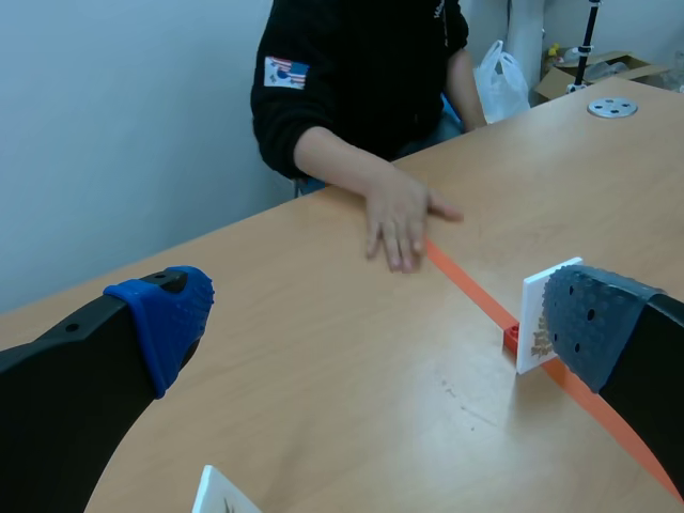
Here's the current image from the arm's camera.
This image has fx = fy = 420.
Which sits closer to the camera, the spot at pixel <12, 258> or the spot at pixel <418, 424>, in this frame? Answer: Looks like the spot at pixel <418, 424>.
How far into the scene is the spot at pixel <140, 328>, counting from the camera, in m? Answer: Depth: 0.088 m.
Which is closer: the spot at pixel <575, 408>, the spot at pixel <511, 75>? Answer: That's the spot at pixel <575, 408>.
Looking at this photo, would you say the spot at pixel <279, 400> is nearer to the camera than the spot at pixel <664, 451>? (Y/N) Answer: N
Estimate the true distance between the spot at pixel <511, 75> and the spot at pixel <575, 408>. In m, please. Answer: Close to 2.006 m.
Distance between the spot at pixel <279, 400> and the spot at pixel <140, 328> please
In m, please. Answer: They're about 0.338 m apart.
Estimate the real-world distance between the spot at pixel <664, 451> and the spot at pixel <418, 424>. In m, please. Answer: 0.302 m or so.
